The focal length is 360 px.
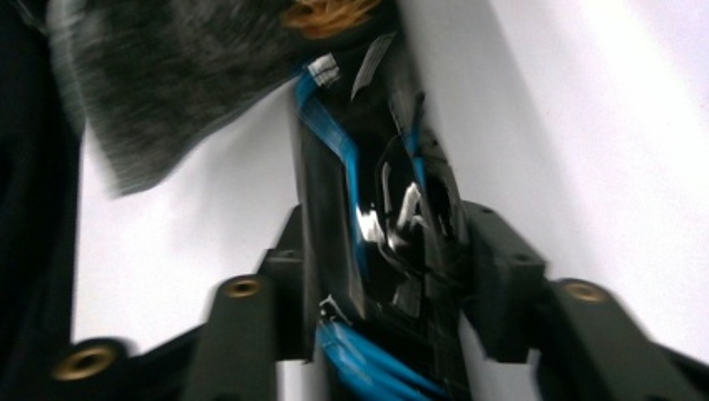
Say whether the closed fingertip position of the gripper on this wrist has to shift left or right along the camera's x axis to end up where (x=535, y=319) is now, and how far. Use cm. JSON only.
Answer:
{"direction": "right", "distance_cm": 2.7}

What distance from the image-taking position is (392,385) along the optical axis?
0.236 feet

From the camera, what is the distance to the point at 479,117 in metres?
0.137

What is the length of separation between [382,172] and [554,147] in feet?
0.275

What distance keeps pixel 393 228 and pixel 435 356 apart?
28 mm

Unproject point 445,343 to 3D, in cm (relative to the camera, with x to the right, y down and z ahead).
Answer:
(1.9, 2.9, 7.5)

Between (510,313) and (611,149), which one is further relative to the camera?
(611,149)

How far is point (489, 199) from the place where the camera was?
0.414 feet

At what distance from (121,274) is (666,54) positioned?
22.1 cm

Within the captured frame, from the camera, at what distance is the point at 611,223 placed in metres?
0.122

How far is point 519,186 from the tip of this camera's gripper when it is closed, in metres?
0.054

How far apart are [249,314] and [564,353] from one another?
54 mm

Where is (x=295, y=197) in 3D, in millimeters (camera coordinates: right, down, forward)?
(-20, -1, 127)

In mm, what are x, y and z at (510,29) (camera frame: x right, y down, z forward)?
(66, -72, 151)

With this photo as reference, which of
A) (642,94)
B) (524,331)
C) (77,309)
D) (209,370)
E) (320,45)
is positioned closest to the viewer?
(209,370)

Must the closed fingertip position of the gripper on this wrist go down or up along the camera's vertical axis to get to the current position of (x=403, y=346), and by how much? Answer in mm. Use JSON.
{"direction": "down", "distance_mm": 22}

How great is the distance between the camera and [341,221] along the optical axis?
82mm

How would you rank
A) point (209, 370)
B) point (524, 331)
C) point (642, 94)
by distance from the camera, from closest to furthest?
point (209, 370) < point (524, 331) < point (642, 94)

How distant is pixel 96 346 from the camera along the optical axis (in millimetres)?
61

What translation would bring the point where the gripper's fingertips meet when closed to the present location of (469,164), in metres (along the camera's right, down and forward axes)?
(0.033, -0.022, 0.019)

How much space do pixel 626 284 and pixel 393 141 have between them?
0.093 meters

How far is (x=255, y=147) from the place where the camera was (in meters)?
0.135

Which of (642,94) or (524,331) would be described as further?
(642,94)

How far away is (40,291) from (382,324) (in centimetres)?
21.7

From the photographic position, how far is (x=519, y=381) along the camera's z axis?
0.294 feet

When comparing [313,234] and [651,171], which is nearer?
[313,234]

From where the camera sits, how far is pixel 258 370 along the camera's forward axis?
0.053 meters
